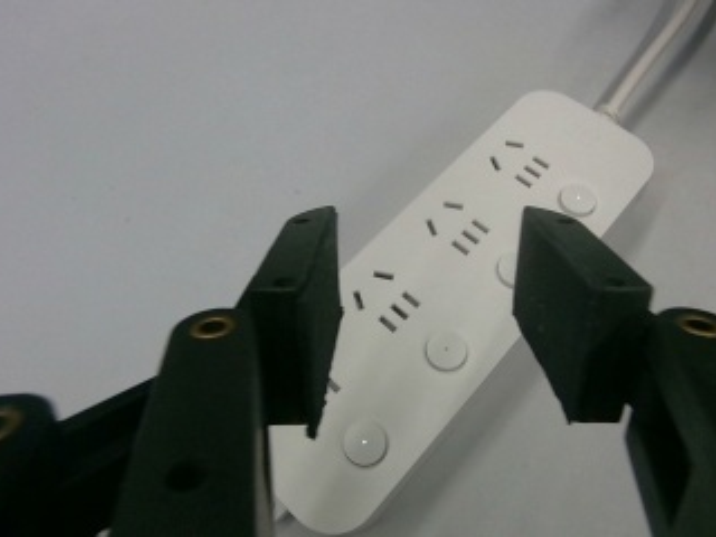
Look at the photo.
What distance separates the surface at 569,166 from the power strip @ 549,168?
0.009 m.

